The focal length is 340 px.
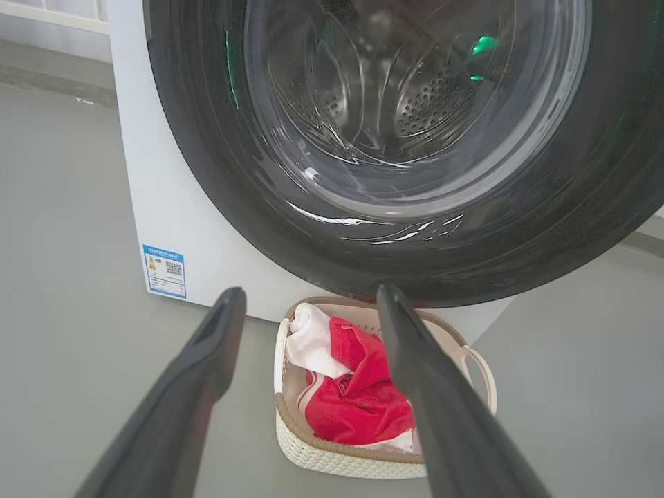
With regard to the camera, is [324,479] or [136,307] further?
[136,307]

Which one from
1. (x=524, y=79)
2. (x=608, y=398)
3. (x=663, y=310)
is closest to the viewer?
(x=524, y=79)

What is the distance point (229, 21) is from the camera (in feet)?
1.154

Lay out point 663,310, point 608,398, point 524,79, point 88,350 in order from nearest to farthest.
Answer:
point 524,79
point 88,350
point 608,398
point 663,310

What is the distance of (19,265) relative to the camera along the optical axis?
61.9 cm

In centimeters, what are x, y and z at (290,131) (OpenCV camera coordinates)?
(-5.4, -15.3, 44.3)

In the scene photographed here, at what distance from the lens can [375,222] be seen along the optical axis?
1.446 feet

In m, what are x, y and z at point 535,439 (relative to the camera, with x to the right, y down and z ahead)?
(0.372, 0.349, 0.608)

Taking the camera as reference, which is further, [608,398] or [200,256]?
[608,398]

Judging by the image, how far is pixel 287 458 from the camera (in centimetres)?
47.6

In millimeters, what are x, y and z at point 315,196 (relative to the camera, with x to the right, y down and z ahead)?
(-21, -67, 443)

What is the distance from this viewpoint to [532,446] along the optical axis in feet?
1.949

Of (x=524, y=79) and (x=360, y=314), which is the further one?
(x=360, y=314)

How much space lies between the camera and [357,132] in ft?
1.485

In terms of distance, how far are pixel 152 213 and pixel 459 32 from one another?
0.467 meters

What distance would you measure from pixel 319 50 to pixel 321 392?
0.445 metres

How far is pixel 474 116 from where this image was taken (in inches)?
16.30

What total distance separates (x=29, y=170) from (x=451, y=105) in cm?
105.4

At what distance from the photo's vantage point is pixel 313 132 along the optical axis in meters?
0.451

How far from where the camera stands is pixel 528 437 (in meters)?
0.607

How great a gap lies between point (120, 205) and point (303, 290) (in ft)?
1.900

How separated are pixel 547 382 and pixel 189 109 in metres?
0.843

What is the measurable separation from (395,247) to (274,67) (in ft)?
0.875
